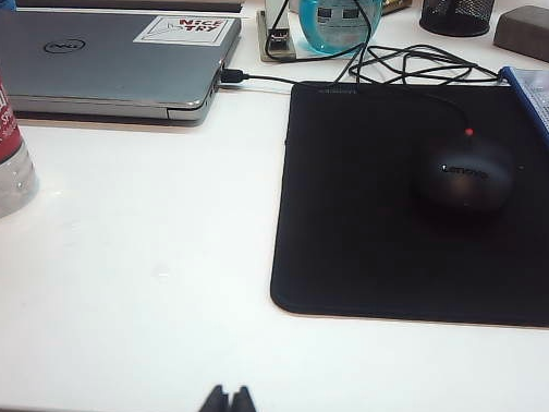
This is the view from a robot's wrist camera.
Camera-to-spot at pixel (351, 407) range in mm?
213 mm
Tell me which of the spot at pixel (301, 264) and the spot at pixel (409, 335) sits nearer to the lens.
the spot at pixel (409, 335)
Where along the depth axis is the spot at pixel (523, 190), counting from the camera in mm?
332 mm
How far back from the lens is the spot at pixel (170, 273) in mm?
280 mm
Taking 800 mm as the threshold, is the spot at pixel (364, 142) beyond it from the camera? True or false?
false
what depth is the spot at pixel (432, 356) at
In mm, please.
234 mm
